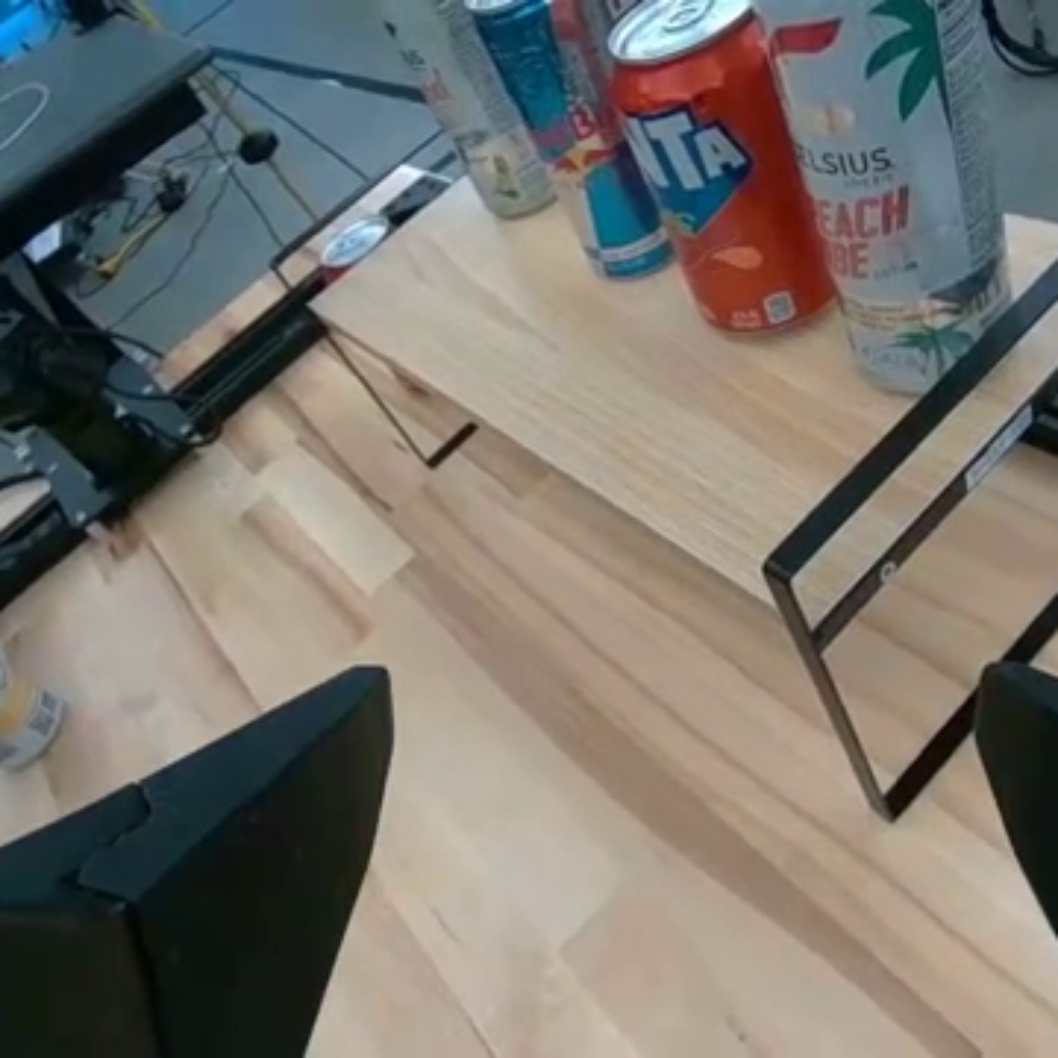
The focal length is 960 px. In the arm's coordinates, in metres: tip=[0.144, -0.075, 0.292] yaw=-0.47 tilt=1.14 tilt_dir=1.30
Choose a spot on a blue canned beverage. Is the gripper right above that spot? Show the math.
Blue canned beverage: pixel (545, 60)
Going straight down, the gripper lands: below the image
Error right in the image: about -0.056 m
Error up in the image: about 0.331 m
Image right, in the arm's axes = (cos(yaw), sin(yaw)) = (cos(-0.47), sin(-0.47)) = (0.892, -0.453)
Image up, in the arm's axes = (-sin(yaw), cos(yaw)) = (0.453, 0.892)
Move = error right * image right + error up * image up = -0.056 * (0.892, -0.453) + 0.331 * (0.453, 0.892) = (0.100, 0.321) m
Goal = tip + move = (0.144, -0.075) + (0.100, 0.321) = (0.244, 0.246) m
Length of the move = sqrt(0.100^2 + 0.321^2) = 0.336 m
Lined up (within 0.02 m)? 0.336 >= 0.02, so no
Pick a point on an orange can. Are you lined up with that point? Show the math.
Orange can: pixel (695, 86)
Going straight down, the gripper lands: below the image
Error right in the image: about 0.002 m
Error up in the image: about 0.255 m
Image right, in the arm's axes = (cos(yaw), sin(yaw)) = (cos(-0.47), sin(-0.47)) = (0.892, -0.453)
Image up, in the arm's axes = (-sin(yaw), cos(yaw)) = (0.453, 0.892)
Move = error right * image right + error up * image up = 0.002 * (0.892, -0.453) + 0.255 * (0.453, 0.892) = (0.117, 0.227) m
Goal = tip + move = (0.144, -0.075) + (0.117, 0.227) = (0.261, 0.152) m
Length of the move = sqrt(0.117^2 + 0.227^2) = 0.255 m
Lined up (within 0.02 m)? 0.255 >= 0.02, so no
